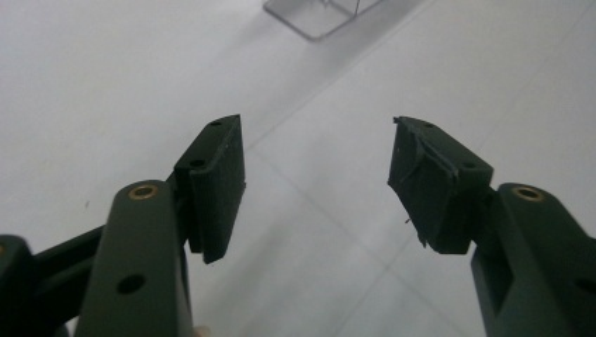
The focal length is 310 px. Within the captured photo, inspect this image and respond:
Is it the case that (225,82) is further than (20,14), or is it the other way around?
(20,14)

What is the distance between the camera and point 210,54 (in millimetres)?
203

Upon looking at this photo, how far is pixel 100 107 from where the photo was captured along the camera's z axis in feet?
0.580

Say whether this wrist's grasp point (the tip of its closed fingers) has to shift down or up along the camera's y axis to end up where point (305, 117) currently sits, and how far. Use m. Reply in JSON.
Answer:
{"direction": "up", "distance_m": 0.026}

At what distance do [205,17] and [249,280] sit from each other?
187 mm

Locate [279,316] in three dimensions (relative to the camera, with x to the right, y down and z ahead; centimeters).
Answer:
(-0.8, 6.2, 12.7)

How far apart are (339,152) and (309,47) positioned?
0.284 ft

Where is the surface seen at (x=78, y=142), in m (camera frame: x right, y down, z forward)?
(-0.120, -0.014, 0.164)

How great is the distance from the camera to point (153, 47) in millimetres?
204

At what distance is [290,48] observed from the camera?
0.208 m

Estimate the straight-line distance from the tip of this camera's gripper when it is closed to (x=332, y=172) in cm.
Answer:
5.6

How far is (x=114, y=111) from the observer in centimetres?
17.6

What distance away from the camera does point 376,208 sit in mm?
153

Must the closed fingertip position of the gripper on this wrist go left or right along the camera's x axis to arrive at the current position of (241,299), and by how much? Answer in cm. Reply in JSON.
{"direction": "left", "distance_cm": 2.9}

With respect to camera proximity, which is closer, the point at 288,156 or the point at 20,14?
the point at 288,156

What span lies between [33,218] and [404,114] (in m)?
0.201

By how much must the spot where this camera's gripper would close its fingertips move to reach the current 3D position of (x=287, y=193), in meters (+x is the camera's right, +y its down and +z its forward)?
(-0.010, 0.017, 0.048)

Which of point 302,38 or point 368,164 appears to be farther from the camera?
point 302,38

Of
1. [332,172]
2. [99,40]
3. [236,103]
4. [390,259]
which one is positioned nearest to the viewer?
[390,259]

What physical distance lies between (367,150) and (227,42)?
122 mm

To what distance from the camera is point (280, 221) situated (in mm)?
148

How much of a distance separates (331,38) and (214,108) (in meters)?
0.098

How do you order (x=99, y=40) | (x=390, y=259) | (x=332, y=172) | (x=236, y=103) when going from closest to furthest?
(x=390, y=259), (x=332, y=172), (x=236, y=103), (x=99, y=40)

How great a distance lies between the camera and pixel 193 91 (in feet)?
0.611

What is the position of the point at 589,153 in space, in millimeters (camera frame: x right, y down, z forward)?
(167, -9, 174)

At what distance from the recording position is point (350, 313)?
0.128m
